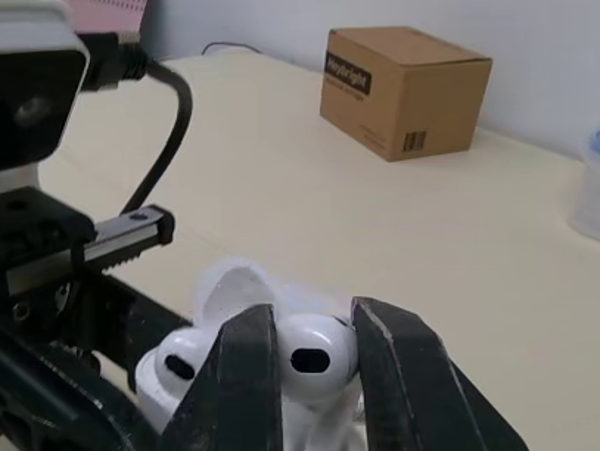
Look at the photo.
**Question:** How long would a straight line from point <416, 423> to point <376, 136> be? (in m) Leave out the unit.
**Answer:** 0.522

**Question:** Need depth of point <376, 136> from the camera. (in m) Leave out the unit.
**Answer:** 0.572

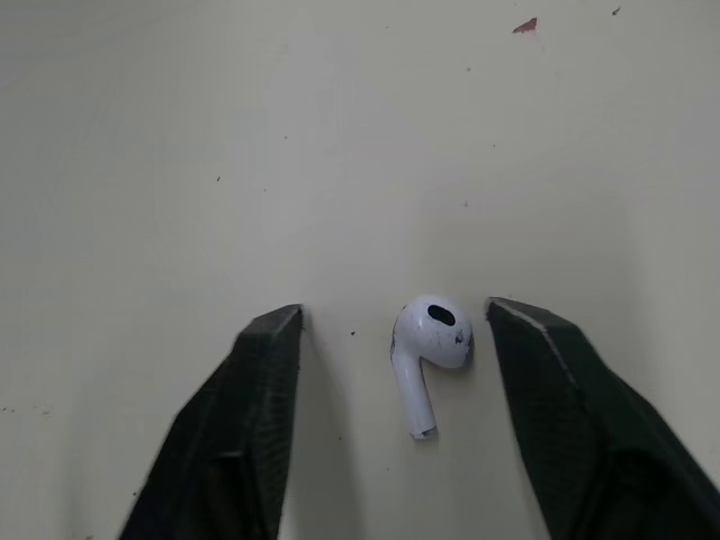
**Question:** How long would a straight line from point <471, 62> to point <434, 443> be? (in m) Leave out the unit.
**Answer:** 0.093

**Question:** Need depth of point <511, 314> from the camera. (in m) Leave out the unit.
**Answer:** 0.090

